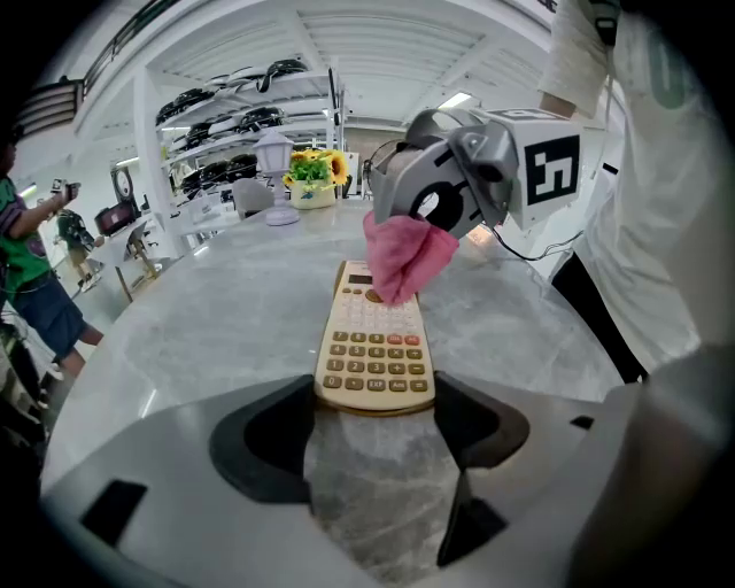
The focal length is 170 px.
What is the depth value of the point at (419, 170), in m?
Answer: The depth is 0.10m.
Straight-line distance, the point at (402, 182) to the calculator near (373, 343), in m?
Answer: About 0.11m.
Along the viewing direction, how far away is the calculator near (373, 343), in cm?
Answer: Its depth is about 11cm.
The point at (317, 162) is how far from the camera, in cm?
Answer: It's 34cm away.
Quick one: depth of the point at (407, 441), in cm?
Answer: Roughly 8cm from the viewpoint.
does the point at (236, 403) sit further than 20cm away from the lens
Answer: no
